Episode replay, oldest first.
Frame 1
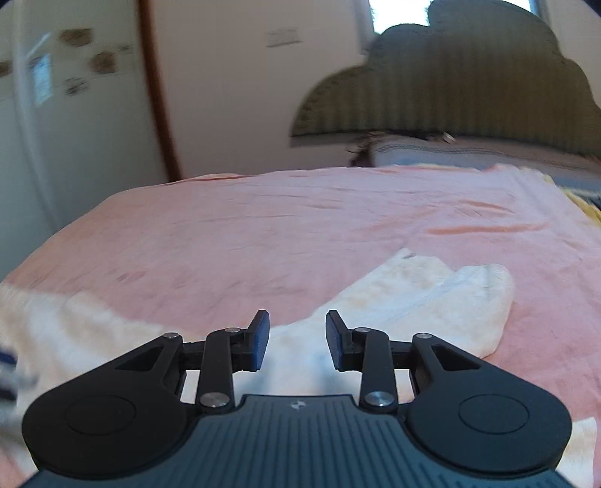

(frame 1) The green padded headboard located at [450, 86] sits 100.1 cm from the camera.
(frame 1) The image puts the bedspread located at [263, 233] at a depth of 41.8 cm.
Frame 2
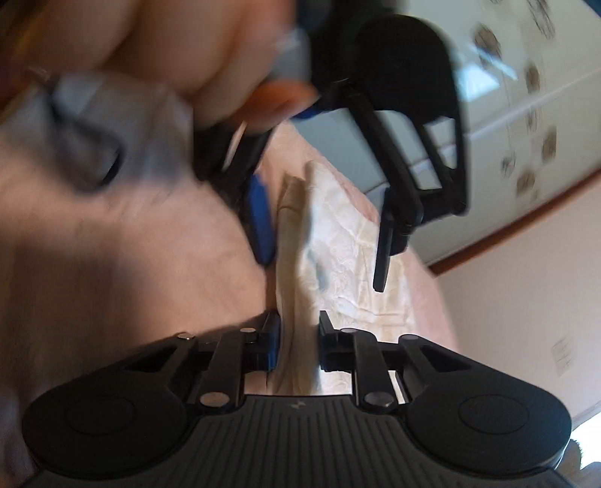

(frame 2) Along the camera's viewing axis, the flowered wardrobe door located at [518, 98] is 60.6 cm out.
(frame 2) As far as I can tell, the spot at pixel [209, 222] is 13.7 cm from the camera.
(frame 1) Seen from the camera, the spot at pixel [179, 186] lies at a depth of 68.1 cm.
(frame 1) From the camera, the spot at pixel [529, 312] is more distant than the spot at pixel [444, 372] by 15.0 cm.
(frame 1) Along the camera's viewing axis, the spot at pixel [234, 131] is 150.7 cm out.
